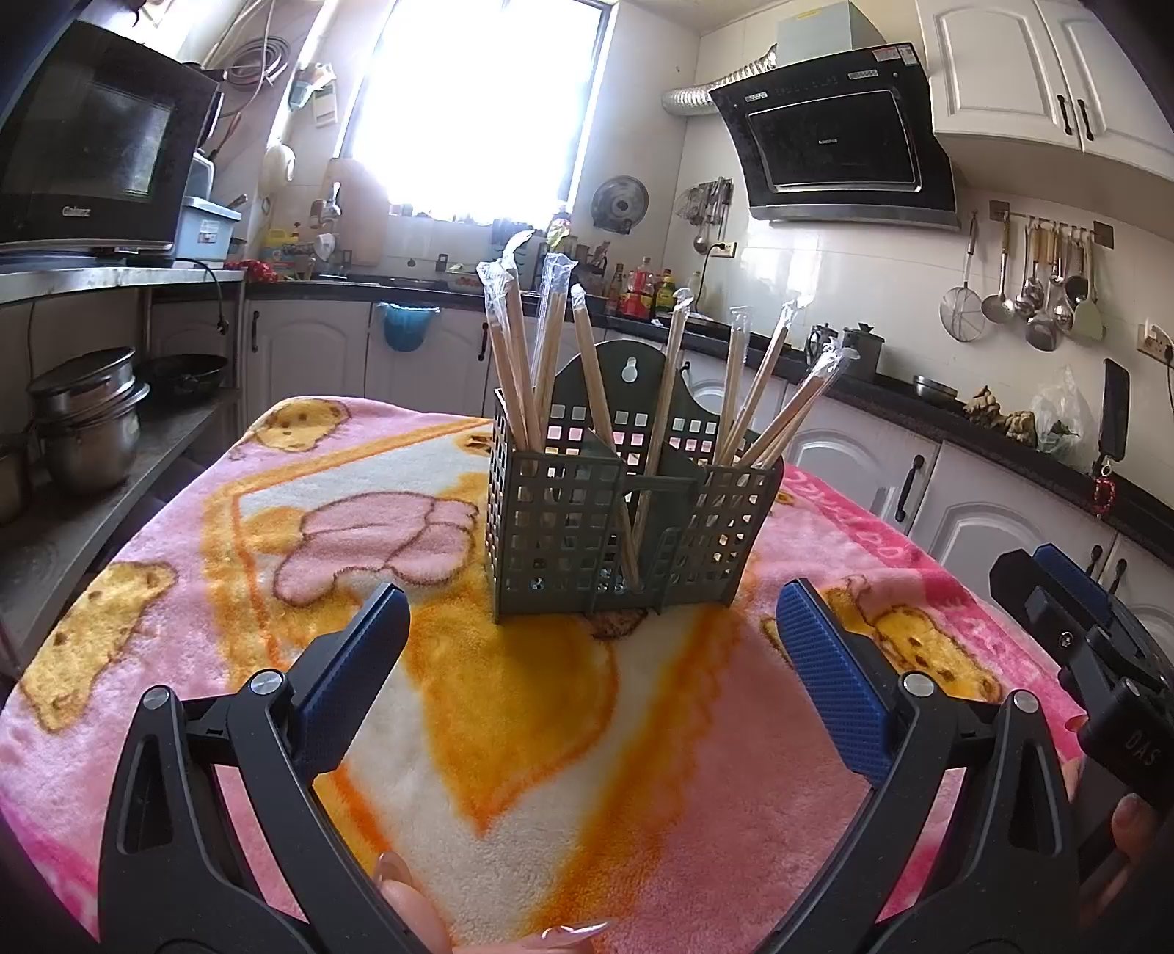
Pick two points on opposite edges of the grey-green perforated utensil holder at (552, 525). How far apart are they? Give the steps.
Physical size ≈ 17.6 cm
Edge pixels: (625, 341), (640, 607)
Size in pixels = √((640 - 625)² + (607 - 341)²) = 266 px
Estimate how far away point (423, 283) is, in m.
1.530
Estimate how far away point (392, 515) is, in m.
0.339
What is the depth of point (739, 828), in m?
0.139
